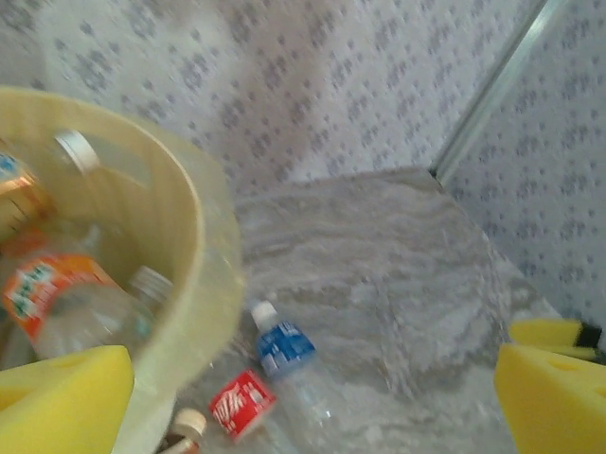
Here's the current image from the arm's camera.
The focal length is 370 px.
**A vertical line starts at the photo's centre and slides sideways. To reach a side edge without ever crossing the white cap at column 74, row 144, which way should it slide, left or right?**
Right

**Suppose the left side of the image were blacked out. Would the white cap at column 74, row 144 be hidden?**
Yes

